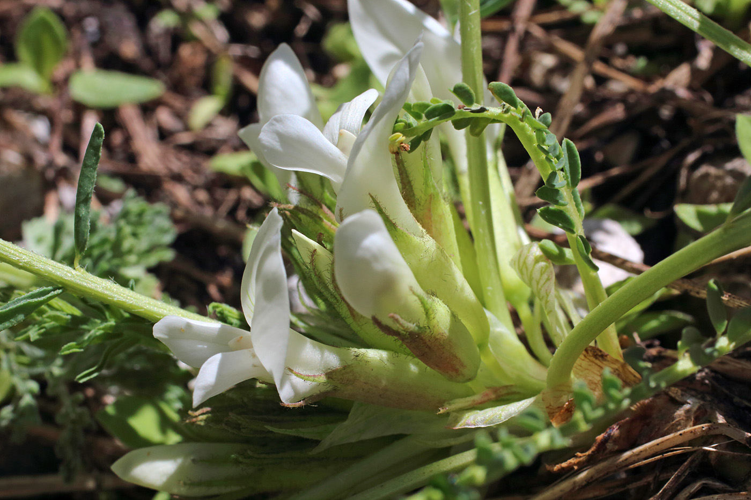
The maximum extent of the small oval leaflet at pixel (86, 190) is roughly 12 millimeters.
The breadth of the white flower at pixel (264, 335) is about 13 millimeters.
